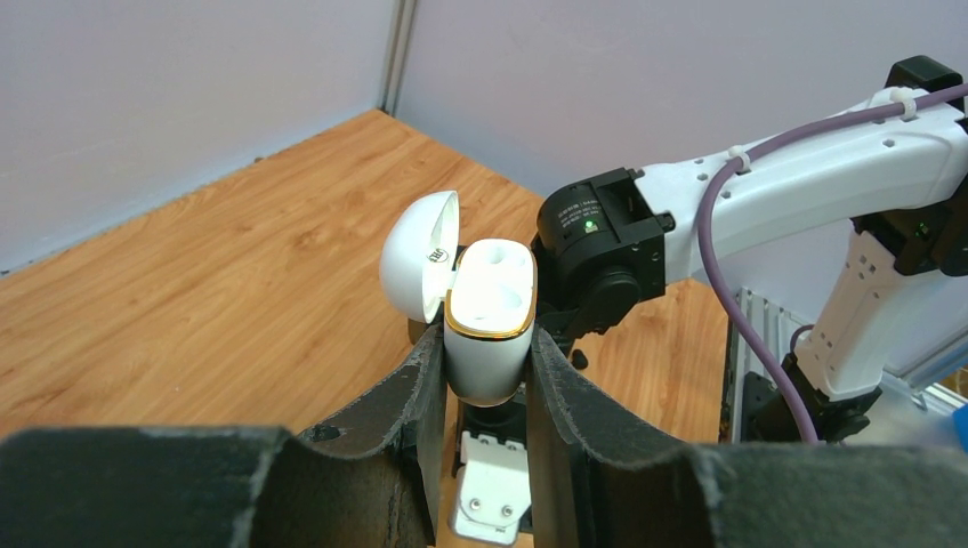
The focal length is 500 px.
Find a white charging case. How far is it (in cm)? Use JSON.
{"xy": [485, 290], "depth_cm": 11.8}
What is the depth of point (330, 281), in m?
0.58
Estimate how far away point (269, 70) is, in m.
0.64
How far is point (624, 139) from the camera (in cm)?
80.5
